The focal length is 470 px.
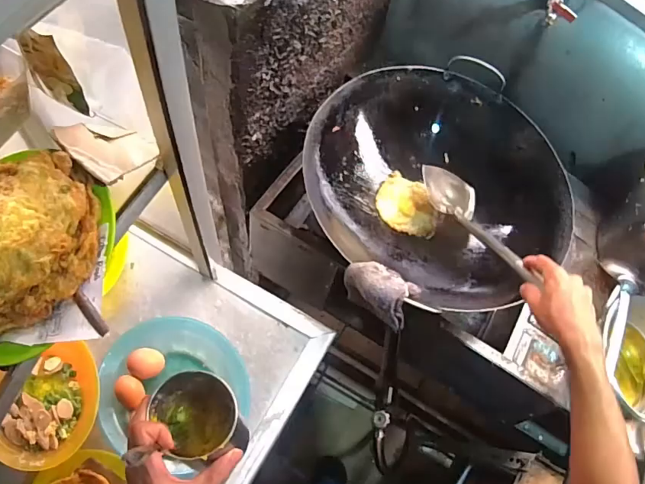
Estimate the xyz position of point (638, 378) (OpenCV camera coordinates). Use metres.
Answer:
(0.582, 0.225, 0.689)

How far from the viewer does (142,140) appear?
0.457 m

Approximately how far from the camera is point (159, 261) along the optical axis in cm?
69.9

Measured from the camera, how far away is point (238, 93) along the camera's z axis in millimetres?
614

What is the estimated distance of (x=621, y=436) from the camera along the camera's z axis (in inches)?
14.24

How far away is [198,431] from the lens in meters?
0.470

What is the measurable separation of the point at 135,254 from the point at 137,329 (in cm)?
13.9

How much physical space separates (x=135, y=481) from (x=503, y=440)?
112.2 cm

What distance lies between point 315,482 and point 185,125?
4.057ft

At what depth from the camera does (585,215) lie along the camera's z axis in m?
0.889

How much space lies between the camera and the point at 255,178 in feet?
2.655

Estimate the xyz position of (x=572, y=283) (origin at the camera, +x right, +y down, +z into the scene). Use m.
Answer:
(0.285, 0.038, 0.481)

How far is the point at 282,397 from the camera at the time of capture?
642mm

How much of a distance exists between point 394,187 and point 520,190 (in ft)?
0.769

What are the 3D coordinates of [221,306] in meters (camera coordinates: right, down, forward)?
(-0.151, 0.095, 0.689)

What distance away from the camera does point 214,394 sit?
0.500m

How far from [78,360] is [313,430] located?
2.895 feet
